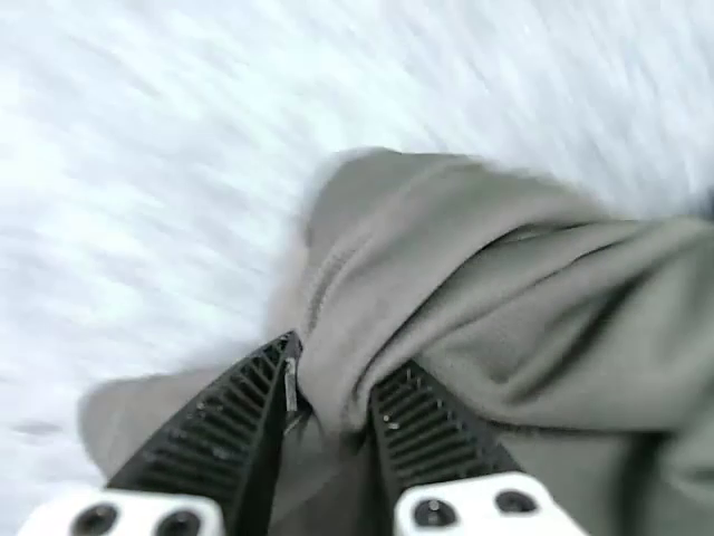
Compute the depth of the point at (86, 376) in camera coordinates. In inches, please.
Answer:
Its depth is about 6.9 inches.
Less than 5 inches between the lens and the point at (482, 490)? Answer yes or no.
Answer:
Yes.
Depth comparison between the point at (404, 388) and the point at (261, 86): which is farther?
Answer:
My answer is the point at (261, 86).
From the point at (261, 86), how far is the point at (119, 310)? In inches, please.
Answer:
It's about 3.5 inches.
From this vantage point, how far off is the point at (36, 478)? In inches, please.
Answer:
Around 6.9 inches.
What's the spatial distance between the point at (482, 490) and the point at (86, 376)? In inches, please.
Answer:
5.8 inches
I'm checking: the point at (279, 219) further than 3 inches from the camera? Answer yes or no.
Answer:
Yes.
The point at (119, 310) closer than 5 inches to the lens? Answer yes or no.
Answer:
No.
